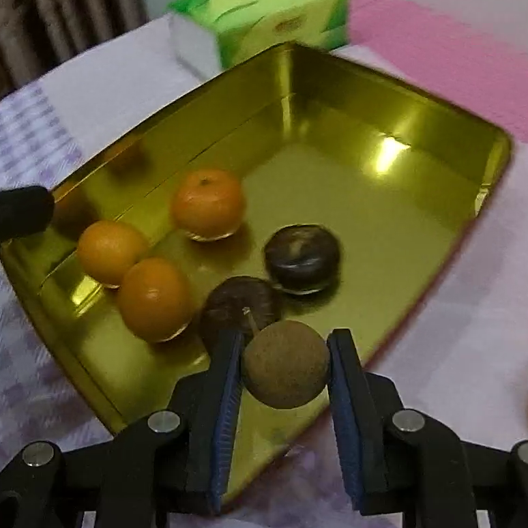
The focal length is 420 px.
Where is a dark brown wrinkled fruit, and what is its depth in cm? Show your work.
Pixel: (238, 303)
Edge pixels: (200, 337), (271, 285)
Size in pixels = sqrt((271 - 200)^2 + (337 - 285)^2) = 88 px
True size: about 4.0 cm
Distance = focal length * true size / size in pixels = 420 * 4.0 / 88 = 19.1 cm
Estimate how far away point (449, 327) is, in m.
0.195
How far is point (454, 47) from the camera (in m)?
0.359
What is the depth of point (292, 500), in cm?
15.1
